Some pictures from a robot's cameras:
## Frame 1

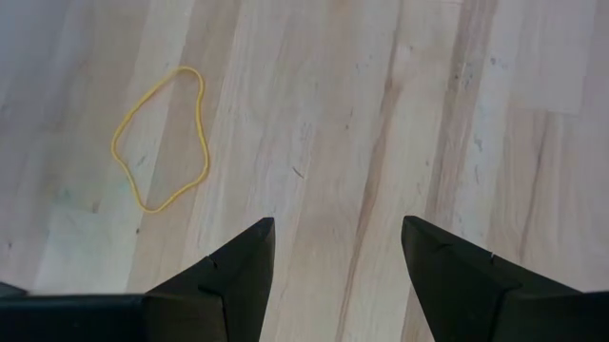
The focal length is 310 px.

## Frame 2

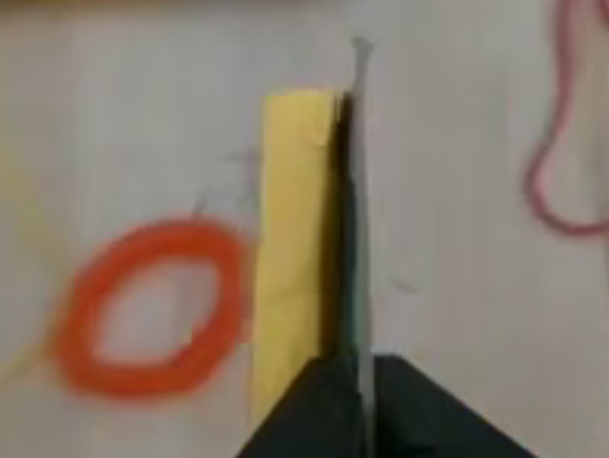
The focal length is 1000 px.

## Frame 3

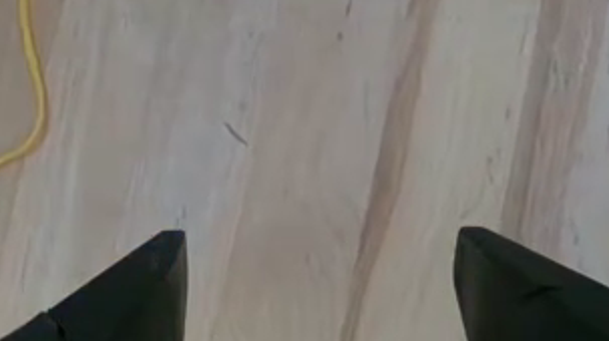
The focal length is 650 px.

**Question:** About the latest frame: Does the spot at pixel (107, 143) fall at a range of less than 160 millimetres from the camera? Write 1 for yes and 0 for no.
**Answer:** 0

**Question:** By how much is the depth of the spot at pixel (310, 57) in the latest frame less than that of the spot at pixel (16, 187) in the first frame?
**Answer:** 55 millimetres

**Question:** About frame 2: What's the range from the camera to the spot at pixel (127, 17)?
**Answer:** about 279 millimetres

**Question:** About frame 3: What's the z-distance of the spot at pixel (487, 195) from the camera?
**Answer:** about 250 millimetres

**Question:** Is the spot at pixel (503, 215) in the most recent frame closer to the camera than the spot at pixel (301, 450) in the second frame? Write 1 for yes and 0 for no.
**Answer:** 0

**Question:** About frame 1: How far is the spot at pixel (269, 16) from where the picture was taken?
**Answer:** about 278 millimetres

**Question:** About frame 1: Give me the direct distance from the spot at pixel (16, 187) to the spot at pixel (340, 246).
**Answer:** about 334 millimetres

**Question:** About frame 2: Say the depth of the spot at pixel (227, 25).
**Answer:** about 281 millimetres

